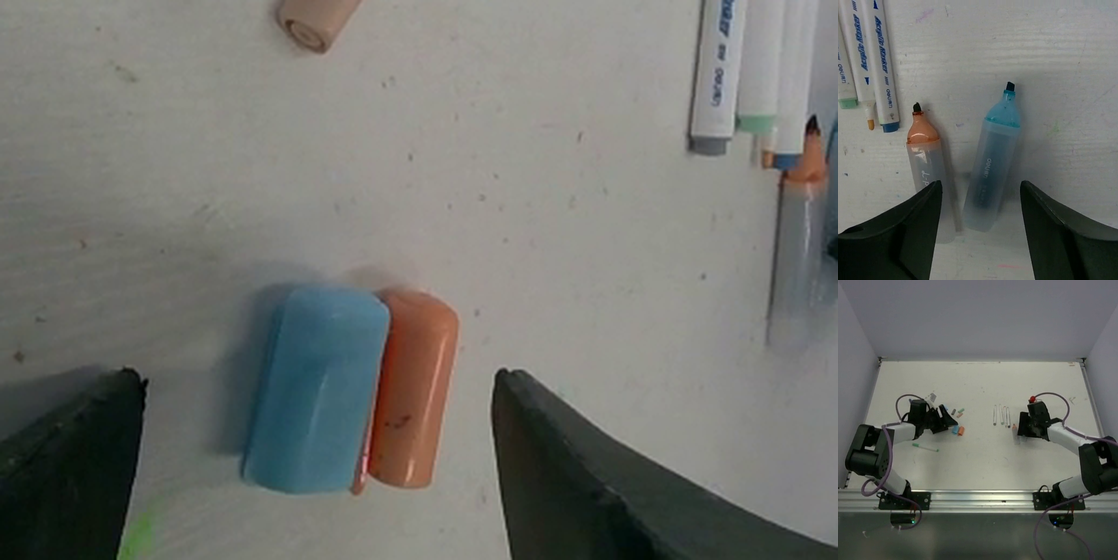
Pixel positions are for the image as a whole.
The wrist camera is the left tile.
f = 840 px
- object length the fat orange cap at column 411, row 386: 0.042 metres.
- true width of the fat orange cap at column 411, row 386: 0.015 metres.
